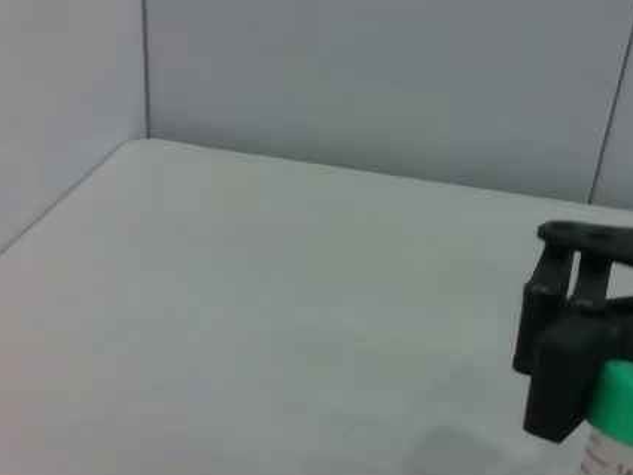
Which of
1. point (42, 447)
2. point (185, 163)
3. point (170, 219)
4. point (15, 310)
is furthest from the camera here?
point (185, 163)

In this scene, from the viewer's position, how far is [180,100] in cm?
77.6

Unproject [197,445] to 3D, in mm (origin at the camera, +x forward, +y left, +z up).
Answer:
(449, 59, -104)

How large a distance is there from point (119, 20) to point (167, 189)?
0.132 meters

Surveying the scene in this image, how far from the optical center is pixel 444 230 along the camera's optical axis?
2.222 ft

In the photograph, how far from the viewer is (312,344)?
0.533 metres

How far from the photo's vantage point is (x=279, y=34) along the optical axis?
73.5 centimetres

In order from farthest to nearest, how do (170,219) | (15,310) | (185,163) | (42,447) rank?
(185,163), (170,219), (15,310), (42,447)

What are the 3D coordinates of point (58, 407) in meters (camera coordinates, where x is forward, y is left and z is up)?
(0.467, 0.132, -0.087)

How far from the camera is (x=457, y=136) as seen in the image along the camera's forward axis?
0.751 metres

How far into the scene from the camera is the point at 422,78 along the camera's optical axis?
73.3cm

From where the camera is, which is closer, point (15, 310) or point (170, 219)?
point (15, 310)

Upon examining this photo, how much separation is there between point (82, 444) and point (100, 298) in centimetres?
13.2

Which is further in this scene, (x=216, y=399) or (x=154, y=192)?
(x=154, y=192)

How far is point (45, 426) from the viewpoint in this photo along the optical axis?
0.452m

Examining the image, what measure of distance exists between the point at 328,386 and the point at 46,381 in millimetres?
150

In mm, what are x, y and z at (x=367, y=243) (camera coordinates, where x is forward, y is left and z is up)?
(648, -36, -4)

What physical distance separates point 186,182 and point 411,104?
0.193 meters

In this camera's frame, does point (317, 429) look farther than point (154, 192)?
No

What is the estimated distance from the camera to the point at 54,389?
47.9 centimetres

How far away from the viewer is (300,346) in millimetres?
531

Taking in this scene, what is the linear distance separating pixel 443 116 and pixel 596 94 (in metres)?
0.120

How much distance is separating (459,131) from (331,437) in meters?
0.360
